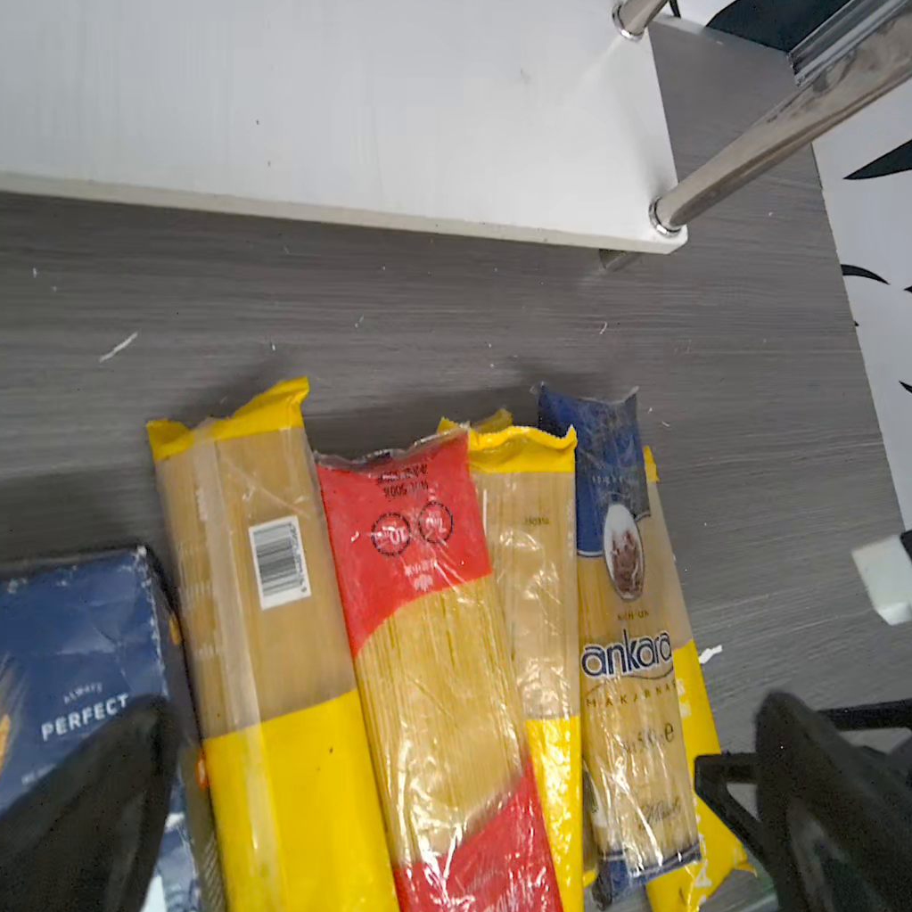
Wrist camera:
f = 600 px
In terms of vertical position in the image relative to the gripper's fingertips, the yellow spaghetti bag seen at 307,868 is further down.
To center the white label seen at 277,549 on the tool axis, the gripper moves 9 centimetres to the left and 11 centimetres down.
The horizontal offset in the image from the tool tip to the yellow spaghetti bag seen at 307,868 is 6 centimetres to the left.
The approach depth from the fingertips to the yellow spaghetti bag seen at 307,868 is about 8 centimetres.
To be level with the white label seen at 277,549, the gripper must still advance 17 centimetres.
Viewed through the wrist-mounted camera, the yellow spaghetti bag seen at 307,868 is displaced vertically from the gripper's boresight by 20 centimetres down.
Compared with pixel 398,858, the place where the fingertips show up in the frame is higher.
